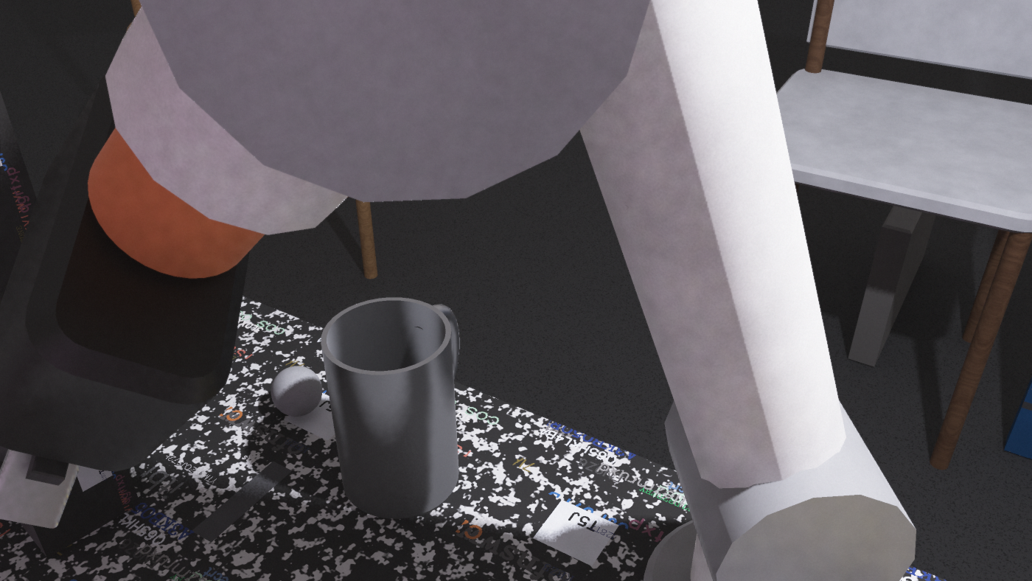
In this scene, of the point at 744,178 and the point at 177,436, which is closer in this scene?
the point at 744,178

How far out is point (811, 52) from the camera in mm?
1580

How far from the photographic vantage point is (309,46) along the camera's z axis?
0.464 ft

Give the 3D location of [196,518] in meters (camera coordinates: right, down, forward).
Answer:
(-0.182, 0.130, 0.511)

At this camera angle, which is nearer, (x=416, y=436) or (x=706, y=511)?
(x=706, y=511)

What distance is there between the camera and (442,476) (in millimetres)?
511

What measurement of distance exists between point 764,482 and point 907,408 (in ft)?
4.389

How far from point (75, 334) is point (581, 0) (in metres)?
0.141

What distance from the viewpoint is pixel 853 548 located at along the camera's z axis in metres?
0.347

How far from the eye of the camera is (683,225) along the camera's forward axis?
10.86 inches

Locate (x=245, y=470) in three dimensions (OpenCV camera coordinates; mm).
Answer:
(-164, 109, 542)

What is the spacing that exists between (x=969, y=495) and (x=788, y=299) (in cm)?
127.4

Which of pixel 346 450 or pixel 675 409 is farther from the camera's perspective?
pixel 346 450

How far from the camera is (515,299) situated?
1.821 metres

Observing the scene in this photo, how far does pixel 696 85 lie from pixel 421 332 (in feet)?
0.975

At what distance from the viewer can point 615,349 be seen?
5.525 feet

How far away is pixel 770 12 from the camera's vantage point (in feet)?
11.209

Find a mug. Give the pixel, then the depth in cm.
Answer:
(394, 407), 46.5 cm
